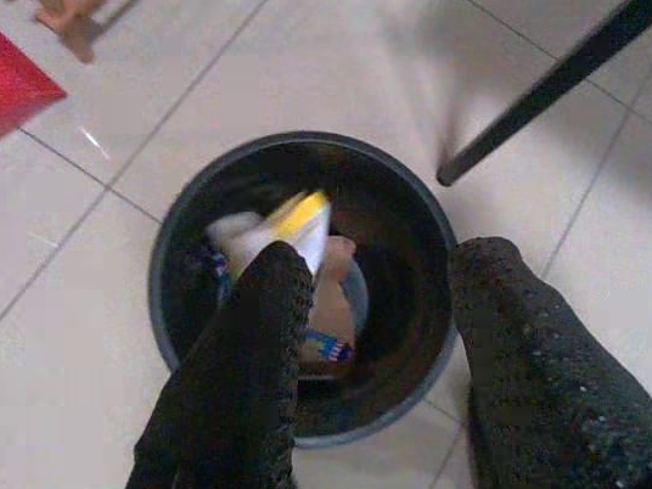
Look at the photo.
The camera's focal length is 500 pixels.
**Does the camera see the surface at (258, 69) at a greater distance than the black rubbish bin at (180, 243)? True or false?**
True.

**I want to know how far the surface at (175, 262) is from the camera. Reply in plain English.**
Along the camera's viewing axis, the surface at (175, 262) is 0.421 m out.

**Say how far the black rubbish bin at (180, 243) is from the yellow-topped wrapper at (293, 225). Reply in plain English.**
A straight line from the black rubbish bin at (180, 243) to the yellow-topped wrapper at (293, 225) would be 0.123 m long.

**Has the surface at (105, 344) got more than 1 m of space between it and the camera? True or false?**
False.

**Compared to the surface at (524, 358), how much farther from the lens is the surface at (97, 364)? Reply in plain English.**
From the camera, the surface at (97, 364) is more distant than the surface at (524, 358) by 0.531 m.

**Depth of the yellow-topped wrapper at (293, 225) from the viewer? Reply in plain English.**
The picture puts the yellow-topped wrapper at (293, 225) at a depth of 0.503 m.

**The surface at (23, 243) vs the surface at (545, 84), which is nearer the lens? Reply in plain English.**
Of the surface at (545, 84) and the surface at (23, 243), the one nearer the lens is the surface at (545, 84).

